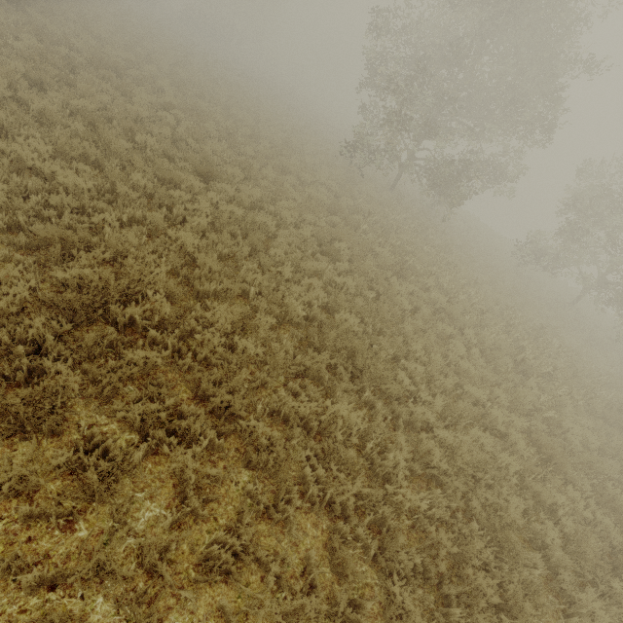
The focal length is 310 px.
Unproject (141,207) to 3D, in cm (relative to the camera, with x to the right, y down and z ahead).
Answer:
(-392, -239, 720)

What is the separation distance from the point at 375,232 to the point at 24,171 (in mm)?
11057

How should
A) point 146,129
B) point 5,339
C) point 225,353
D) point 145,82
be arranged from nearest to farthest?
point 5,339 → point 225,353 → point 146,129 → point 145,82

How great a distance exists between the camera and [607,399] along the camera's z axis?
11.3 m

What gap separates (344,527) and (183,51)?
33.4 meters

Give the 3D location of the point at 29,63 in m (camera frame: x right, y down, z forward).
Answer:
(-8.11, -7.13, 8.97)

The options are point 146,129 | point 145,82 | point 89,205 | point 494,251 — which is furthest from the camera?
point 494,251

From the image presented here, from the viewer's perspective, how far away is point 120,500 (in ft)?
10.9

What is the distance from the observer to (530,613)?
3.86 m

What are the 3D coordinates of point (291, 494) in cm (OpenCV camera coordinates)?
(-26, 237, 405)

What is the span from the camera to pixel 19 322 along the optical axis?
4.05m

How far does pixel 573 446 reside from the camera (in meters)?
7.86

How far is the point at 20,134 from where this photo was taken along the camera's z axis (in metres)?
6.92

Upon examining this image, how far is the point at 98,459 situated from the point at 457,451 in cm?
542

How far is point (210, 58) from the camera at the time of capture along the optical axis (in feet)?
101

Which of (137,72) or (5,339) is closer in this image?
(5,339)

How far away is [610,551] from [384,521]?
223 inches

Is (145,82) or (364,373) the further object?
(145,82)

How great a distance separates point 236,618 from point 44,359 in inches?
130

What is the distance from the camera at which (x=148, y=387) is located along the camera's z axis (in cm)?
405

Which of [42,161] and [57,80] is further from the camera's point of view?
[57,80]

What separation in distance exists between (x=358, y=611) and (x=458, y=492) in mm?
2454

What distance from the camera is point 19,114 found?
6965mm
